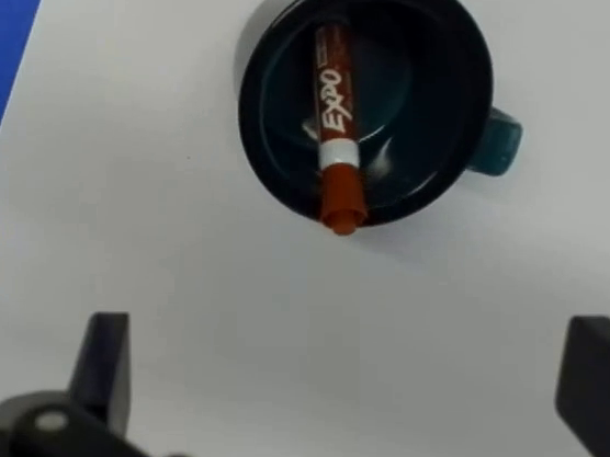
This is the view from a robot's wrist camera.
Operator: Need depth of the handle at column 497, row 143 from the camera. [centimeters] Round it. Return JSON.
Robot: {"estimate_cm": 37}
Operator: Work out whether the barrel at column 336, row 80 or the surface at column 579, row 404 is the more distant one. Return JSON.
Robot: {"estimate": "barrel at column 336, row 80"}
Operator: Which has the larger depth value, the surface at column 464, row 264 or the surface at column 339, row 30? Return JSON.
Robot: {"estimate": "surface at column 464, row 264"}
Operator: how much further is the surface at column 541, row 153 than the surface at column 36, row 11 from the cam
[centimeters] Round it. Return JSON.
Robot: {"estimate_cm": 7}
